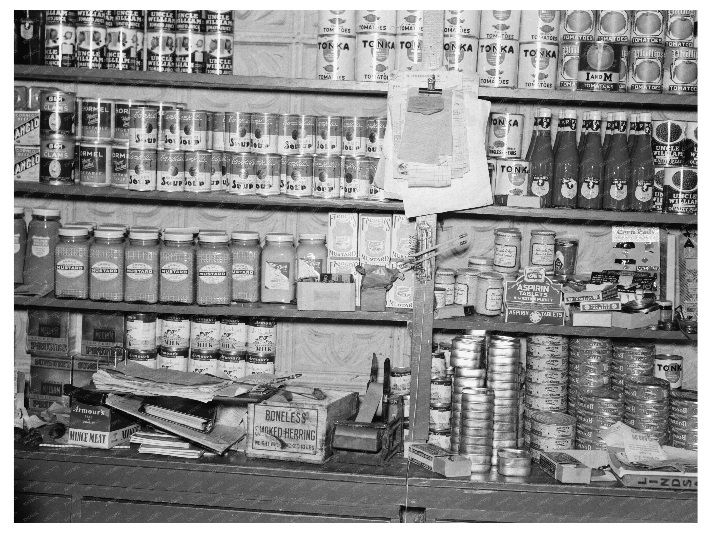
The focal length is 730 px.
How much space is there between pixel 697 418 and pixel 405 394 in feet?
3.21

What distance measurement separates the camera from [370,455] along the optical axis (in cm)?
238

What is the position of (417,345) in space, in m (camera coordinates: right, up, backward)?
(0.21, -0.27, -2.52)

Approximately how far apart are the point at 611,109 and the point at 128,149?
1805 millimetres

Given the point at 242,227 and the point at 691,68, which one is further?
the point at 242,227

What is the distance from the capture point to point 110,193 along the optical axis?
252 cm

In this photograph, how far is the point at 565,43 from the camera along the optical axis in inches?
98.3

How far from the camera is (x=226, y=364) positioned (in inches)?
104

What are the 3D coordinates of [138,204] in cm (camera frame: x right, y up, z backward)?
(-88, 25, -296)

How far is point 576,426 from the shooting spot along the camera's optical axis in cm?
258

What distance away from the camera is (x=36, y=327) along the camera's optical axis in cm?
271

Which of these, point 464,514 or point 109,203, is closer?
point 464,514

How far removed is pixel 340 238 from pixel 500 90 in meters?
0.74

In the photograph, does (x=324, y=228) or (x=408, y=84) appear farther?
(x=324, y=228)

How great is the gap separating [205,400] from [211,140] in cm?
91

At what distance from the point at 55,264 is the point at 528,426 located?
1776 mm

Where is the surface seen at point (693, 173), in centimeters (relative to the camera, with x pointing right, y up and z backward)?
(114, 31, -248)

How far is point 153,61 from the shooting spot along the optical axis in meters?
2.53

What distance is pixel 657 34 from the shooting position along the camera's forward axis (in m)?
2.47

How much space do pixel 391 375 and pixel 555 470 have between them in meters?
0.65

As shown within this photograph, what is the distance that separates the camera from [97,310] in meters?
2.74
